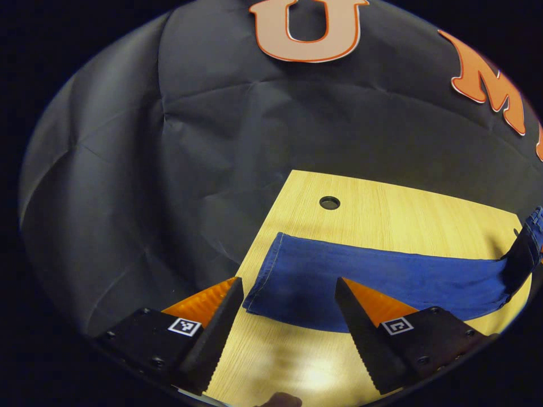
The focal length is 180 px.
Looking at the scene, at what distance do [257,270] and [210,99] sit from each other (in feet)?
1.641

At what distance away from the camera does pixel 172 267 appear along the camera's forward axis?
583 millimetres

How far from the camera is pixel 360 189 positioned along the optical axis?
0.508m

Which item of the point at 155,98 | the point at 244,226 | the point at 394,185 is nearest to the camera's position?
the point at 155,98

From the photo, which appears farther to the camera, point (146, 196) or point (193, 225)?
point (193, 225)

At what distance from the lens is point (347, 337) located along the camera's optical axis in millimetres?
198

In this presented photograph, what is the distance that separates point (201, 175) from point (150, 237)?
0.288m

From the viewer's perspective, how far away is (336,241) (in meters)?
0.372

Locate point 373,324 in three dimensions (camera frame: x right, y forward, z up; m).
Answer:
(0.054, 0.065, -0.075)

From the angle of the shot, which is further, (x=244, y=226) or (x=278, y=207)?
(x=244, y=226)

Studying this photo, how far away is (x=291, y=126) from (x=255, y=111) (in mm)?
112

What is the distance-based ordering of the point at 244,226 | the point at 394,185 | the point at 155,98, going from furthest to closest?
the point at 244,226 → the point at 394,185 → the point at 155,98

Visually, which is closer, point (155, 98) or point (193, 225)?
point (155, 98)

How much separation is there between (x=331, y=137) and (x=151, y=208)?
1.891ft

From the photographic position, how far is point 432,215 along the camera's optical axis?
15.26 inches

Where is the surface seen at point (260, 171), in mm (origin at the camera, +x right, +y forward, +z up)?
(-37, 584, 119)

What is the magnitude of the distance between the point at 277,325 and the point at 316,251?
18.3 centimetres

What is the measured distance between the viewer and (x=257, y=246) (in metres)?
0.383

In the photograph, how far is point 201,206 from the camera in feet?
2.043

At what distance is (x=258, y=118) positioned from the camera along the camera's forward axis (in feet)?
1.492

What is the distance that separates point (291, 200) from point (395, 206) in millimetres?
309

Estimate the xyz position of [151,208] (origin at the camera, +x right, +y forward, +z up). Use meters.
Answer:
(-0.371, 0.469, -0.016)

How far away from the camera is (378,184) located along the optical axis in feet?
1.690
